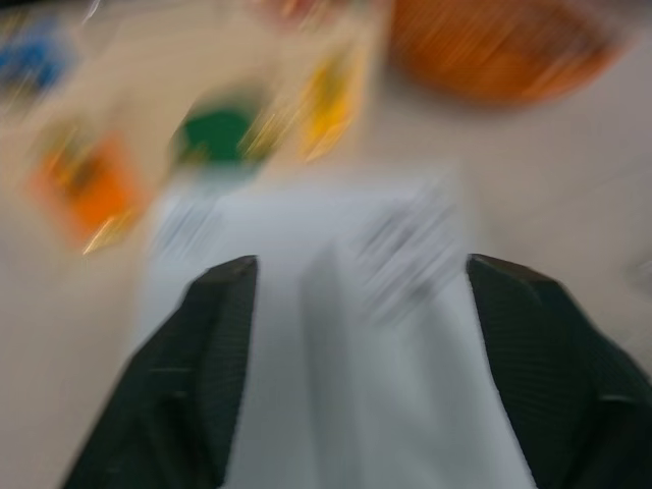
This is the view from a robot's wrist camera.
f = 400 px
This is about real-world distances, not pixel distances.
- pixel [587, 340] to pixel [617, 362] straight line: 0.5cm
- estimated 3D distance, pixel [519, 287] to pixel [532, 278]: 0.3cm
- measured depth of pixel [519, 287]: 7.8cm
- dist pixel [544, 306] to pixel [633, 383]: 1.7cm
- pixel [228, 428] range from camera: 7.3cm
- pixel [633, 383] observed depth: 6.3cm
- pixel [544, 306] z distance from camera: 7.1cm
- depth of pixel [532, 278]: 7.8cm
